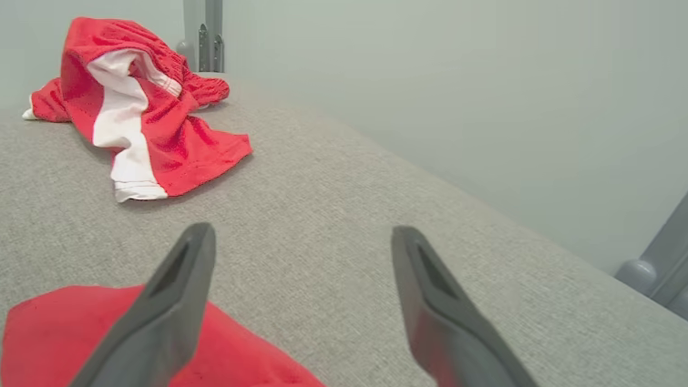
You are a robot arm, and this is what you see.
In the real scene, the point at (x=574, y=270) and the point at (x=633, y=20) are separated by 33.6 cm, point to point.
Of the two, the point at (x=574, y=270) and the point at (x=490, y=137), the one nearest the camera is the point at (x=574, y=270).
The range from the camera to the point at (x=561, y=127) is 60.8 cm.
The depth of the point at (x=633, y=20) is 52.2 cm.
